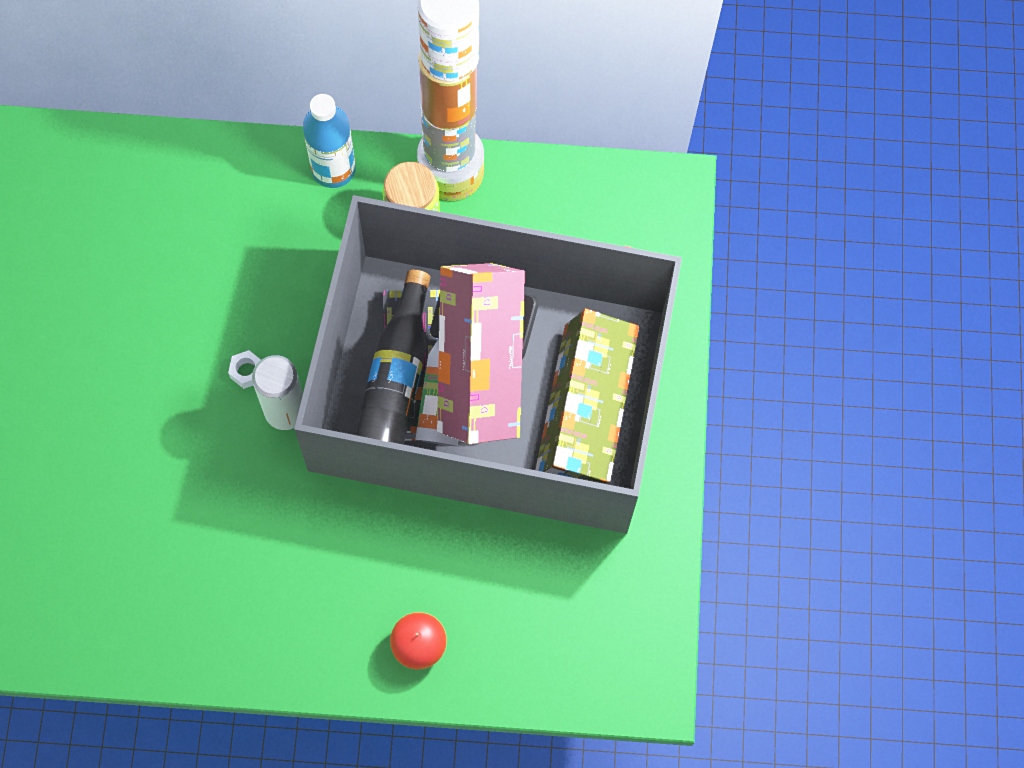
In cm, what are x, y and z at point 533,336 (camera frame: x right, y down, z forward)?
(2.7, -6.0, 230.8)

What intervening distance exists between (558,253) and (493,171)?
0.746 ft

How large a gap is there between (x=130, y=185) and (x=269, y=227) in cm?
19.2

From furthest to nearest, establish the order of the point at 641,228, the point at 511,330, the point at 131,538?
the point at 641,228
the point at 131,538
the point at 511,330

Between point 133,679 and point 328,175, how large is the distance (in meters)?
0.68

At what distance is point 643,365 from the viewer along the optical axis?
2297 mm

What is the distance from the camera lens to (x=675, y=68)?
9.075ft

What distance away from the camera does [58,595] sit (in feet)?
7.20

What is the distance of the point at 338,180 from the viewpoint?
2.35m

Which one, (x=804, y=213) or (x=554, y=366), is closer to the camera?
(x=554, y=366)

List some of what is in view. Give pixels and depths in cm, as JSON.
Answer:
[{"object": "bottle", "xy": [329, 143], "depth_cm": 225.7}, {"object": "nut", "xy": [238, 363], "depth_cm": 228.0}]

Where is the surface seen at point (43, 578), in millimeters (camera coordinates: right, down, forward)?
(-564, 234, 2200)

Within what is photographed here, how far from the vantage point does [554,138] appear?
9.888 ft

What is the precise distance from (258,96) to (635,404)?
1001mm

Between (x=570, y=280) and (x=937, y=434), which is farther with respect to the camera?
(x=937, y=434)

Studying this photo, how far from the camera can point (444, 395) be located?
6.915 ft

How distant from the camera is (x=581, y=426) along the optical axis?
2.18 m

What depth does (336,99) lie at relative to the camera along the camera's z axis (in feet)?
9.64
